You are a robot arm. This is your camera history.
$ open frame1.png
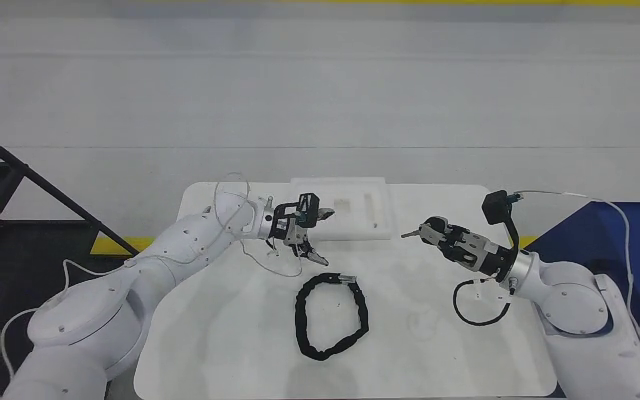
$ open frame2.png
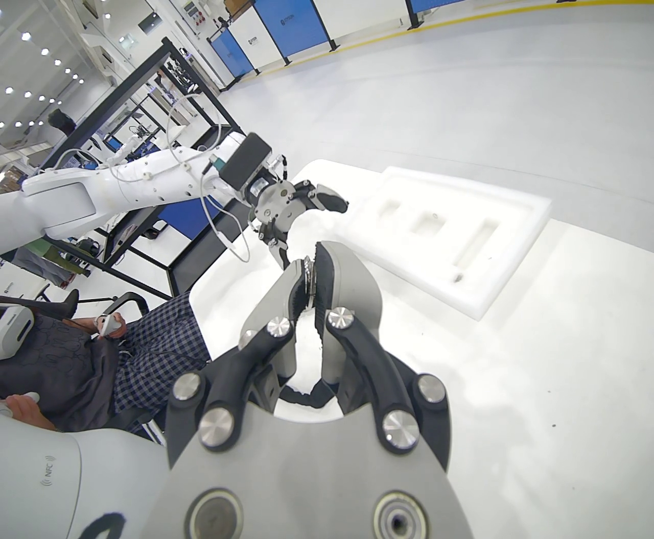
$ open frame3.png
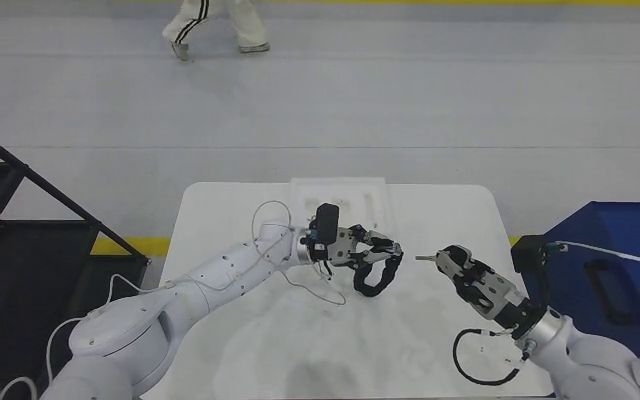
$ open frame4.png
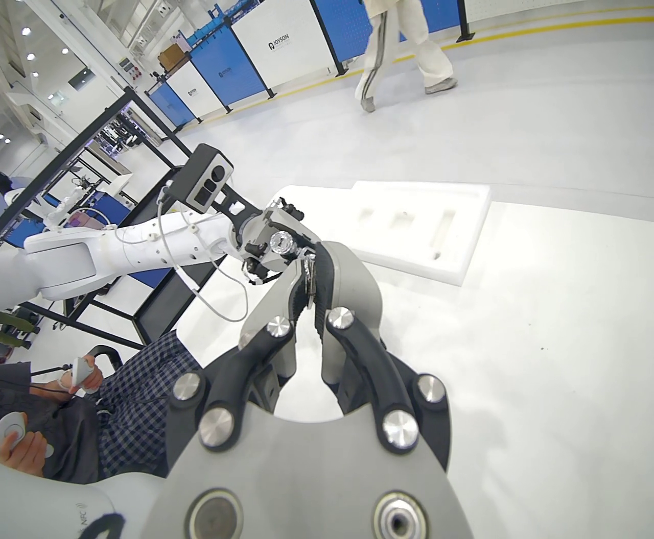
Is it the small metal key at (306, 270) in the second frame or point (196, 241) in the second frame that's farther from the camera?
point (196, 241) in the second frame
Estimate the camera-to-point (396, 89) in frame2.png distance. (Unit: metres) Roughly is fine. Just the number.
1.9
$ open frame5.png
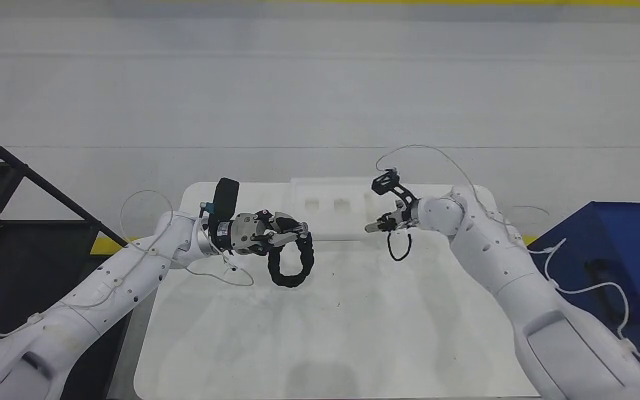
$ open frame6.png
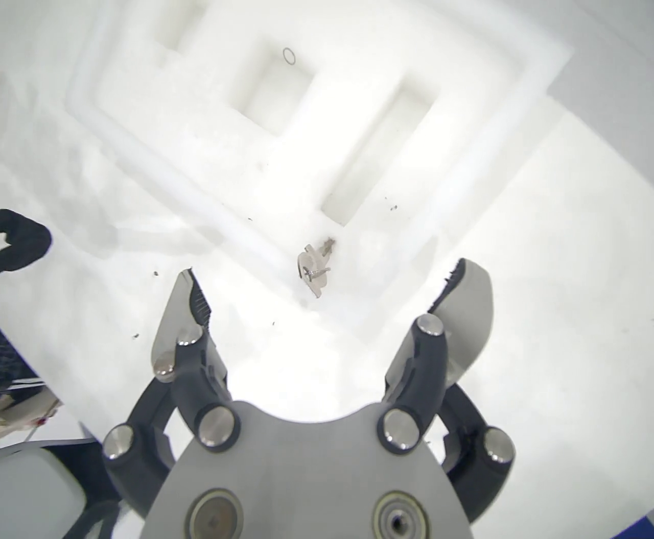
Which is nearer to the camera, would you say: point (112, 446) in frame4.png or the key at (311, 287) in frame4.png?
key at (311, 287) in frame4.png
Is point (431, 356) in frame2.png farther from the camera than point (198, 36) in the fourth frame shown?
No.
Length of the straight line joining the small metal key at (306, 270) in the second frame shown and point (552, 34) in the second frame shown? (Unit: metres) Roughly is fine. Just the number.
2.5
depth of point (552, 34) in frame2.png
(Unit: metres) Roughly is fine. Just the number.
1.4
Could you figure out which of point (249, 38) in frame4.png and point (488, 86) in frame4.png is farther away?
point (249, 38) in frame4.png
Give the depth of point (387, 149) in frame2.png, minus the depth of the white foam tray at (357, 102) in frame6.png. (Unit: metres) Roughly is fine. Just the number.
1.4
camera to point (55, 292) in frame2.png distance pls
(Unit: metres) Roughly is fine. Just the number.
3.3
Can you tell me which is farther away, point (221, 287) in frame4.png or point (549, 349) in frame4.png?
point (221, 287) in frame4.png
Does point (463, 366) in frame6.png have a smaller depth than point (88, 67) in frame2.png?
Yes.
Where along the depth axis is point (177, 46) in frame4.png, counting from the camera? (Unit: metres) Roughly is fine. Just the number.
3.8
